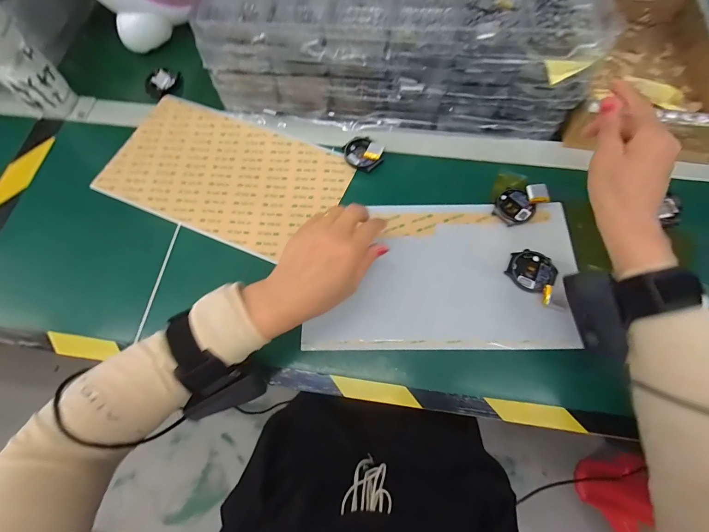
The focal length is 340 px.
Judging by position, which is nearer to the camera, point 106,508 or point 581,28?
point 581,28

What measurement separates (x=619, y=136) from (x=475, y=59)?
0.565 ft

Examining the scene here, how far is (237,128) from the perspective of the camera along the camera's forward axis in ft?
1.523

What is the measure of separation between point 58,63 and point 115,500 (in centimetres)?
108.4

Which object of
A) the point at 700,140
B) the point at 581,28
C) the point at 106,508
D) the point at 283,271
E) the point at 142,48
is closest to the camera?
the point at 283,271

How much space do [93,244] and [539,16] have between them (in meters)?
0.671

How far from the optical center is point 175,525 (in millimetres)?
929

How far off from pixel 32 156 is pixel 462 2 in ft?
1.868

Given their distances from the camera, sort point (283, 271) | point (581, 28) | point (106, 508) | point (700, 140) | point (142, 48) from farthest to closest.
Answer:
1. point (106, 508)
2. point (142, 48)
3. point (700, 140)
4. point (581, 28)
5. point (283, 271)

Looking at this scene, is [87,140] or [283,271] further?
[87,140]

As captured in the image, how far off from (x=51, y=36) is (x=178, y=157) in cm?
28.1

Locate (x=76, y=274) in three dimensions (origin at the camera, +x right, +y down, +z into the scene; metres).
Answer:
(-0.431, 0.013, 0.534)

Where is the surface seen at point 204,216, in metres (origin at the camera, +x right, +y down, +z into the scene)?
(-0.180, -0.059, 0.415)

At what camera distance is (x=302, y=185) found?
42.9 cm

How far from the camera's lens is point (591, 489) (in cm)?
90.5

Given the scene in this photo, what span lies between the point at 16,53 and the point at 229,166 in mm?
267

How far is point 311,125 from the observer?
1.542 feet

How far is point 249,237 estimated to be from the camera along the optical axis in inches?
15.92

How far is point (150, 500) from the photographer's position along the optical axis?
0.958 meters

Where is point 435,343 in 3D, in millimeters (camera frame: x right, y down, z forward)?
(83, 78, 349)

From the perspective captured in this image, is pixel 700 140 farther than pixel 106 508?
No

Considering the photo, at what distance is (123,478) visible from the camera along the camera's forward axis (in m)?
0.980

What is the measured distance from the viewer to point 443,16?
1.219 ft
